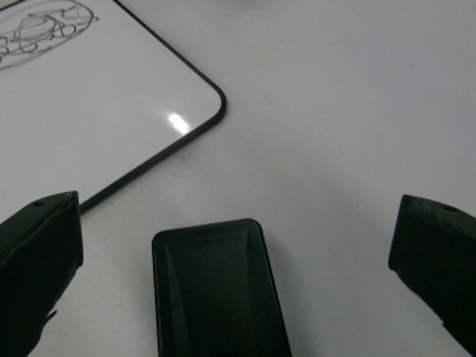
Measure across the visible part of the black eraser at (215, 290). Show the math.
Actual size ≈ 4.9 cm
Endpoints: (156, 294), (276, 287)
Apparent size = √((276 − 156)² + (294 − 287)²) = 120 px
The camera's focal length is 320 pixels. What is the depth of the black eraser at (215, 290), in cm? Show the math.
Distance = focal length × actual size / apparent size = 320 × 4.9 / 120 = 13.1 cm
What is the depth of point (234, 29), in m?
0.247
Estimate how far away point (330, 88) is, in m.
0.215
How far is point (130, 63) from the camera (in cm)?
22.7
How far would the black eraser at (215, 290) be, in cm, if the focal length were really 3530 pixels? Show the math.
Distance = focal length × actual size / apparent size = 3530 × 4.9 / 120 = 144.1 cm
